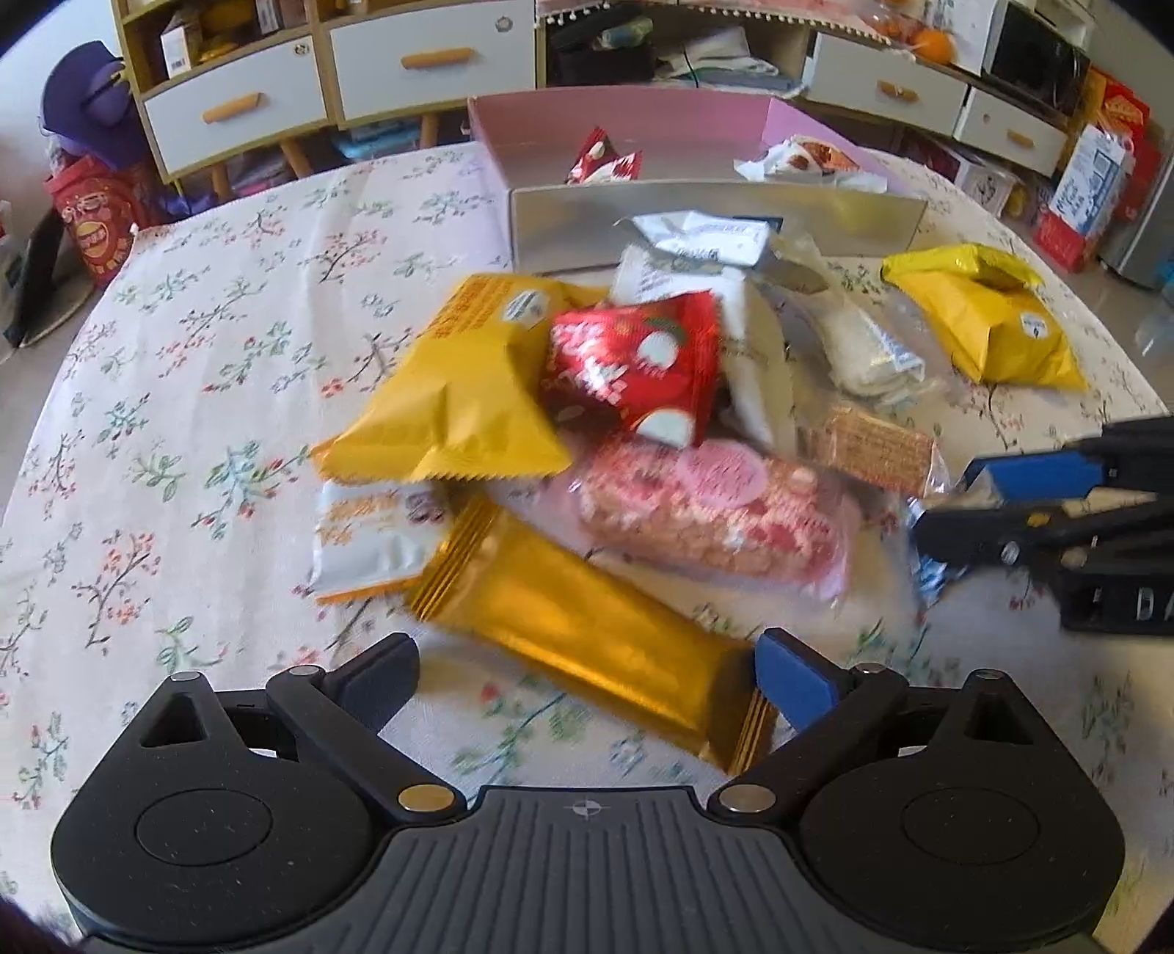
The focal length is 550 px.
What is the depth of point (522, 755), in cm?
13.6
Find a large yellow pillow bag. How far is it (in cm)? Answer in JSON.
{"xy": [448, 397], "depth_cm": 15.0}
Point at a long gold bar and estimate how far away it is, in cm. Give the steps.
Location: (588, 624)
Opposite edges: (572, 692), (633, 584)
Size in pixels = sqrt((633 - 572)^2 + (692 - 584)^2) = 124 px
True size ≈ 3.3 cm
Depth = focal length * true size / size in pixels = 550 * 3.3 / 124 = 14.6 cm
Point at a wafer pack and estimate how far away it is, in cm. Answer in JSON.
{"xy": [870, 448], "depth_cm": 15.8}
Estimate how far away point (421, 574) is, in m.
0.153
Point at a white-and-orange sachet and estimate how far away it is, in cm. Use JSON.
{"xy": [367, 544], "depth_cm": 15.7}
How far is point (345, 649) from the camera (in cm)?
15.2
